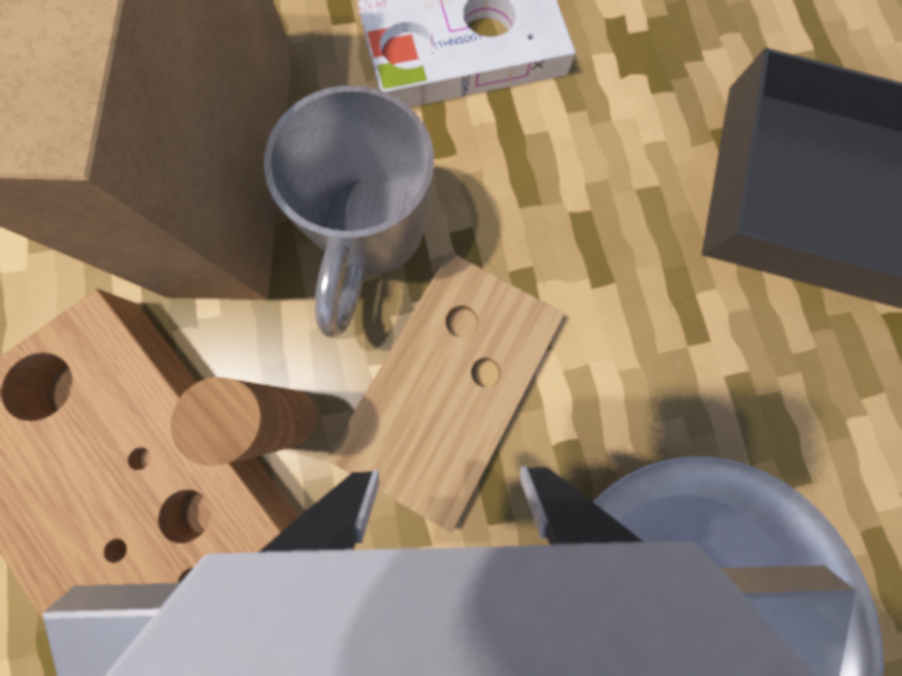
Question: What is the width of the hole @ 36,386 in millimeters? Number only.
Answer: 32

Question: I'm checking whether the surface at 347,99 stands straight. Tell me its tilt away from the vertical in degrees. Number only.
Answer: 3

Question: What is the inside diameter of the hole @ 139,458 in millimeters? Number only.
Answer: 10

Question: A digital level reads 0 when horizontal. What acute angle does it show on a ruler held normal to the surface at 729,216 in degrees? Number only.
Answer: 0

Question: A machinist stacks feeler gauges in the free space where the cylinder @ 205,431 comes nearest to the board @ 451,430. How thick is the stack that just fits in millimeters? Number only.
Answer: 15

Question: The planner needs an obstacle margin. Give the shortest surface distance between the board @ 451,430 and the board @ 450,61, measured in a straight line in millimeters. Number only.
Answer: 102

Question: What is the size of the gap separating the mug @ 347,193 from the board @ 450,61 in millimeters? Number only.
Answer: 44

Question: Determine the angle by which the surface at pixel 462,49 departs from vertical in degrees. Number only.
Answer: 90

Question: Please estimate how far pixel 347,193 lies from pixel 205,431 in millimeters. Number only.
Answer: 150

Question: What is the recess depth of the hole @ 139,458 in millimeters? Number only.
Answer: 7

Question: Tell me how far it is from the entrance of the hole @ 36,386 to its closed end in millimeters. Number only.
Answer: 23

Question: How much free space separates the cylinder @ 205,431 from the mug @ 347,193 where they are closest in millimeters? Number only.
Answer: 31

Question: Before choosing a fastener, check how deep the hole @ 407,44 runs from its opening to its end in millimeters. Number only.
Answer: 7

